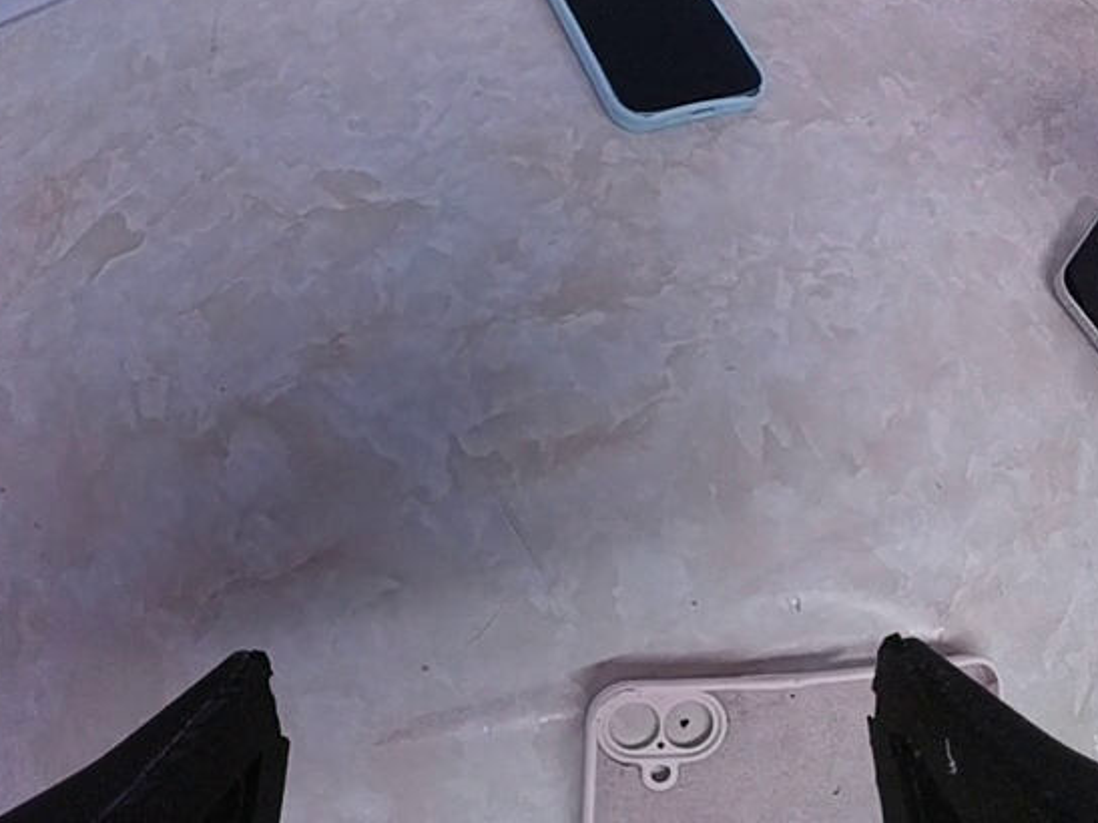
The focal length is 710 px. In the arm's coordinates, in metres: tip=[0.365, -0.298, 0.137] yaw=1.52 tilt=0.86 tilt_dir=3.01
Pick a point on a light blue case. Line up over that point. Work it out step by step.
Light blue case: pixel (629, 119)
Spot straight below the gripper: (538, 660)
Offset right in the picture ≈ 0.038 m
Offset up in the picture ≈ 0.206 m
Picture right, in the arm's axes = (cos(yaw), sin(yaw)) = (cos(1.52), sin(1.52)) = (0.051, 0.999)
Picture up, in the arm's axes = (-sin(yaw), cos(yaw)) = (-0.999, 0.051)
Move = offset right × picture right + offset up × picture up = 0.038 × (0.051, 0.999) + 0.206 × (-0.999, 0.051) = (-0.204, 0.048) m
New position = tip + move = (0.365, -0.298) + (-0.204, 0.048) = (0.161, -0.250) m
Length of the move = √((-0.204)² + 0.048²) = 0.210 m
Lined up before moving (within 0.02 m)? 0.210 ≥ 0.02, so no
